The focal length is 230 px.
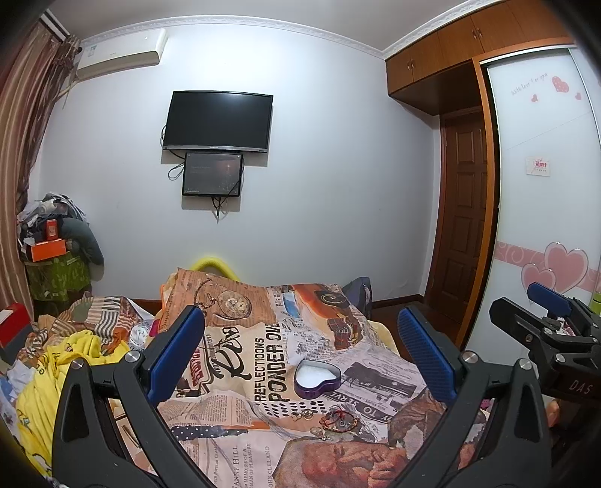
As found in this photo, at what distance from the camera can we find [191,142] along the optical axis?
130.0 cm

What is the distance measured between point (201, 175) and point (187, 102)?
21.61 inches

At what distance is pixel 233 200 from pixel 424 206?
1.809m

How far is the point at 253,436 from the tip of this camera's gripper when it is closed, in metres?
0.290

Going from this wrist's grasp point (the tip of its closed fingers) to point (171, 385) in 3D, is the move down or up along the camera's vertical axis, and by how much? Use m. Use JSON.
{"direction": "down", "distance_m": 0.022}

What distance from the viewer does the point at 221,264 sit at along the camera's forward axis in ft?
5.105

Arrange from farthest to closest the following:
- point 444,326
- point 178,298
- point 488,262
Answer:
point 444,326, point 488,262, point 178,298

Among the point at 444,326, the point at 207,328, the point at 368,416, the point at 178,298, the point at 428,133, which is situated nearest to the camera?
the point at 368,416

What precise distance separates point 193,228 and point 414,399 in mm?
1556

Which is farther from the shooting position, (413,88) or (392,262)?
(392,262)

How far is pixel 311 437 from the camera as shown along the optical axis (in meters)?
0.279

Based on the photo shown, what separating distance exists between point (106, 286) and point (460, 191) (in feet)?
10.396

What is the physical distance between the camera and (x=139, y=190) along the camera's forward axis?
1302 millimetres

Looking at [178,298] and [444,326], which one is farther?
[444,326]

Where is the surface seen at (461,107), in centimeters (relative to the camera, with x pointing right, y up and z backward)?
(152.1, 127.7, -150.1)

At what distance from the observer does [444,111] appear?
172.4 cm

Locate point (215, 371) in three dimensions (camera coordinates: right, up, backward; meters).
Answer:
(-0.180, -0.272, -0.405)

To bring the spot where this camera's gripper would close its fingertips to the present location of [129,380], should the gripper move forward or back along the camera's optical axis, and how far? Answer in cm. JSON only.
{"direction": "back", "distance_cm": 8.0}

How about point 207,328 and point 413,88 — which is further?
point 413,88

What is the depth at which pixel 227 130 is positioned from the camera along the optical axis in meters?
1.360

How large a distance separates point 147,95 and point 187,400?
6.119 feet

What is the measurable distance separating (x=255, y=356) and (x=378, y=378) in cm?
29.4

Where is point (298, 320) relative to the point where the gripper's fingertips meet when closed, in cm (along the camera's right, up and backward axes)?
(-1.1, -25.4, -69.0)

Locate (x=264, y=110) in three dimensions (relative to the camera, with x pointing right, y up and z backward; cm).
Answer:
(-25.6, 91.7, -140.8)

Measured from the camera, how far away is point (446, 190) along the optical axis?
1928mm

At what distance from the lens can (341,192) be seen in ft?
5.813

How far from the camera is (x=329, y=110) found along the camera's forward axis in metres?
1.615
